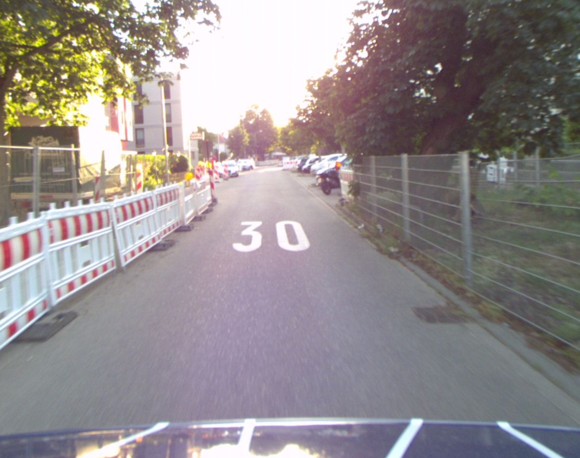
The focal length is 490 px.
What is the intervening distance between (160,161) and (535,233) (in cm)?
3321

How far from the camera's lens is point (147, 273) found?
25.8 ft

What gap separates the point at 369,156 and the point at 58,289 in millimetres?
7340

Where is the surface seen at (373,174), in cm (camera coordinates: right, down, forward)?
(169, -119, 1048)

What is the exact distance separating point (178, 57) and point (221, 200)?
9.72m

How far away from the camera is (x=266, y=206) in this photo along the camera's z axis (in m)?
17.0

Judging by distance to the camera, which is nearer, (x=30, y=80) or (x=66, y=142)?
(x=30, y=80)

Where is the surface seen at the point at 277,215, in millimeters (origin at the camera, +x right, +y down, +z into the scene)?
(-457, -426, 14506)

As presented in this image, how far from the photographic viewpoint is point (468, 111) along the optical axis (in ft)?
33.7

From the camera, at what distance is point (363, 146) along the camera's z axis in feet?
33.6

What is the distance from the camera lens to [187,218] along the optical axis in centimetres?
1192

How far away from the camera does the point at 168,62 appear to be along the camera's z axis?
1155 cm

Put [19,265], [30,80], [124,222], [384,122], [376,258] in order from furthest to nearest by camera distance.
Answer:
[30,80], [384,122], [376,258], [124,222], [19,265]

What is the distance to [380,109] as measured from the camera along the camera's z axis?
992 centimetres

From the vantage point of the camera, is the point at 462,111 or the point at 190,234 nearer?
the point at 462,111

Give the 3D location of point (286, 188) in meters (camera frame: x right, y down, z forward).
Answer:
(-0.35, -2.21, 26.00)

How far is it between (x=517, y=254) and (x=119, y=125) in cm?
3609

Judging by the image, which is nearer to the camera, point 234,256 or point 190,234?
point 234,256

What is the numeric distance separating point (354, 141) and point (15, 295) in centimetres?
805

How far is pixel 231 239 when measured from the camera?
10.7 meters

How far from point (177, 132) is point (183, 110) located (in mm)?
2858

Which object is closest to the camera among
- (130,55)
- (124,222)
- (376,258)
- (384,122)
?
(124,222)

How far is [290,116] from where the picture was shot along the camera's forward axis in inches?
1541
